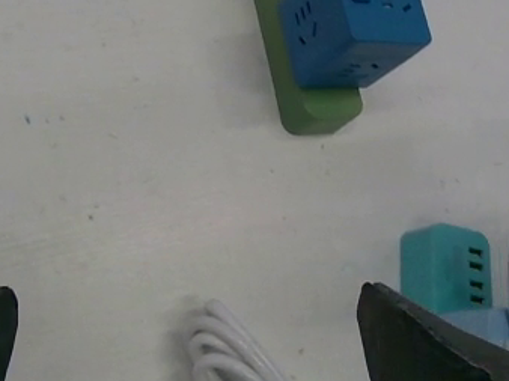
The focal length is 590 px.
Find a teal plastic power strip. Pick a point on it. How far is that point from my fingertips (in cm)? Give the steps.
Where the fingertips would meet: at (188, 291), depth: about 14.8 cm
Teal plastic power strip: at (446, 264), depth: about 36.7 cm
Forward = object depth - fingertip depth = 36.7 - 14.8 = 21.9 cm
Right of the fingertips: about 15.0 cm
Down from the fingertips: about 1.9 cm
Total distance = sqrt(forward^2 + right^2 + down^2) = sqrt(21.9^2 + 15.0^2 + 1.9^2) = 26.6 cm
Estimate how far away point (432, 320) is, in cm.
11.1
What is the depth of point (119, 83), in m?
0.347
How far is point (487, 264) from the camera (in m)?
0.380
